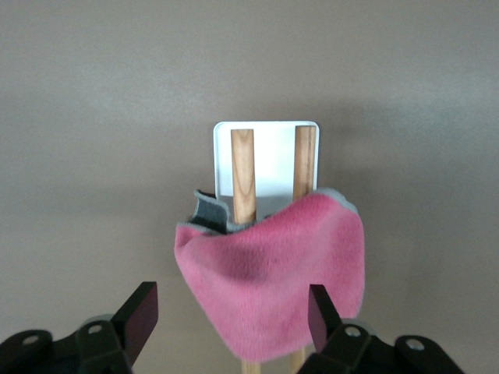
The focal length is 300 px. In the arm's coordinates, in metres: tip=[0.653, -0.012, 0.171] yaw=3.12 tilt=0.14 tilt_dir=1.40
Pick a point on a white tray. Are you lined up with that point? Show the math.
White tray: pixel (274, 135)
Going straight down, the gripper lands at: (237, 275)
Offset right in the image ≈ 0.032 m
Offset up in the image ≈ 0.083 m
Image right, in the arm's axes = (cos(yaw), sin(yaw)) = (cos(3.12), sin(3.12)) = (-1.000, 0.022)
Image up, in the arm's axes = (-sin(yaw), cos(yaw)) = (-0.022, -1.000)
Move = offset right × image right + offset up × image up = 0.032 × (-1.000, 0.022) + 0.083 × (-0.022, -1.000) = (-0.034, -0.082) m
New position = tip + move = (0.653, -0.012) + (-0.034, -0.082) = (0.619, -0.094) m
Length of the move = √((-0.034)² + (-0.082)²) = 0.089 m
Lined up (within 0.02 m)? 0.089 ≥ 0.02, so no
